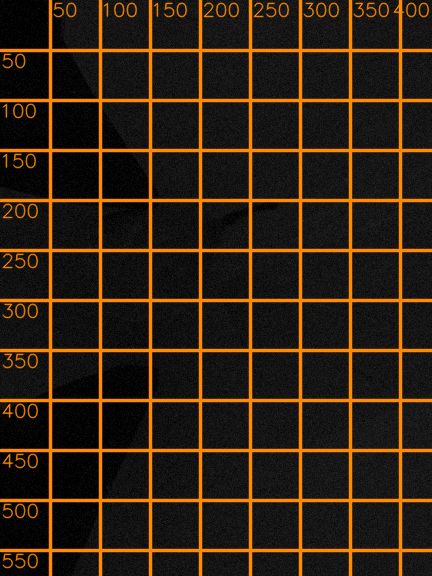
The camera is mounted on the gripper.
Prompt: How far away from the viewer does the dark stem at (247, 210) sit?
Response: 0.117 m

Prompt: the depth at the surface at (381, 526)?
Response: 0.110 m

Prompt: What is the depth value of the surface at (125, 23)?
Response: 0.123 m

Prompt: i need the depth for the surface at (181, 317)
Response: 0.114 m

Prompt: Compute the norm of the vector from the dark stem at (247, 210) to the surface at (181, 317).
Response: 0.036 m

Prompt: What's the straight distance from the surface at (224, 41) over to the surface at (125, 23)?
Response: 0.033 m

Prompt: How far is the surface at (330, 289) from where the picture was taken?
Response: 0.116 m

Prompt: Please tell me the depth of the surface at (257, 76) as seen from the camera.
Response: 0.122 m

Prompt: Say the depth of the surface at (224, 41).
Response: 0.123 m

